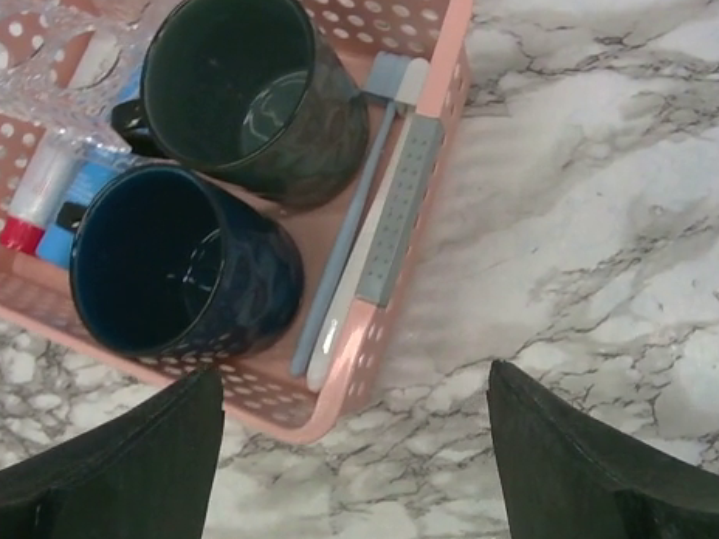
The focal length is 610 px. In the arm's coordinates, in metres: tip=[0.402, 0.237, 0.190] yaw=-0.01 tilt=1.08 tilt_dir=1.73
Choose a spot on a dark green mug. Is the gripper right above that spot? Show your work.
Dark green mug: at (251, 101)
Spot straight below the gripper: (473, 396)
Offset right in the image ≈ -0.110 m
Offset up in the image ≈ 0.165 m
Image right, in the arm's axes = (cos(yaw), sin(yaw)) = (cos(-0.01), sin(-0.01)) = (1.000, -0.010)
Image up, in the arm's axes = (-sin(yaw), cos(yaw)) = (0.010, 1.000)
Move = offset right · image right + offset up · image up = -0.110 · (1.000, -0.010) + 0.165 · (0.010, 1.000) = (-0.108, 0.166) m
Target = tip + move = (0.402, 0.237) + (-0.108, 0.166) = (0.294, 0.403) m
Length of the move = √((-0.108)² + 0.166²) = 0.198 m
Lined up (within 0.02 m)? 0.198 ≥ 0.02, so no
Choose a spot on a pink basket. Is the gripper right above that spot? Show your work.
Pink basket: at (375, 5)
Spot straight below the gripper: (473, 396)
Offset right in the image ≈ -0.027 m
Offset up in the image ≈ 0.186 m
Image right, in the arm's axes = (cos(yaw), sin(yaw)) = (cos(-0.01), sin(-0.01)) = (1.000, -0.010)
Image up, in the arm's axes = (-sin(yaw), cos(yaw)) = (0.010, 1.000)
Move = offset right · image right + offset up · image up = -0.027 · (1.000, -0.010) + 0.186 · (0.010, 1.000) = (-0.025, 0.186) m
Target = tip + move = (0.402, 0.237) + (-0.025, 0.186) = (0.377, 0.423) m
Length of the move = √((-0.025)² + 0.186²) = 0.188 m
Lined up (within 0.02 m)? 0.188 ≥ 0.02, so no
